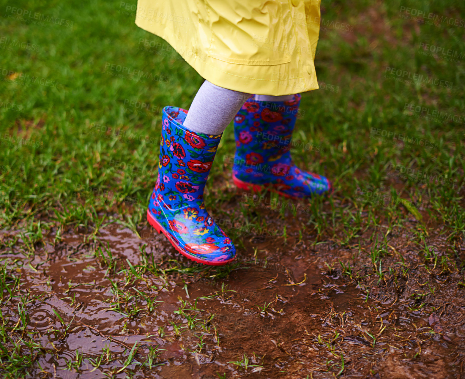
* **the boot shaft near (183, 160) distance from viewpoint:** 78.4 cm
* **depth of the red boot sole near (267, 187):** 97.7 cm
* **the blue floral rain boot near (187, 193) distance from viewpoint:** 81.6 cm
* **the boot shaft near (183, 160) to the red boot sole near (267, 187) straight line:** 23.7 cm
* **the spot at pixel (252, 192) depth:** 98.4 cm
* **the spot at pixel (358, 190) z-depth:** 98.4 cm
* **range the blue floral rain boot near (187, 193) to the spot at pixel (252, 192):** 19.7 cm
